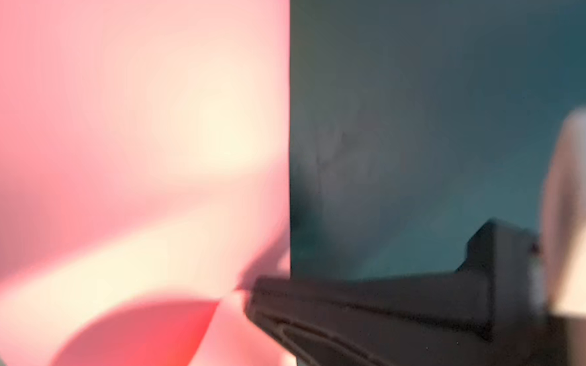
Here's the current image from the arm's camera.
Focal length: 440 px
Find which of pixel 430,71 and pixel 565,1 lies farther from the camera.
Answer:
Pixel 565,1.
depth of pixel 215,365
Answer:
6.1 inches.
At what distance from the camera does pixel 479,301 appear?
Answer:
5.8 inches.
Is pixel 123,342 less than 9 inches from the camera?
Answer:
Yes.
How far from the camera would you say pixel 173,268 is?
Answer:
5.3 inches.
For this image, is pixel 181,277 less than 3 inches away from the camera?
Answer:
No.
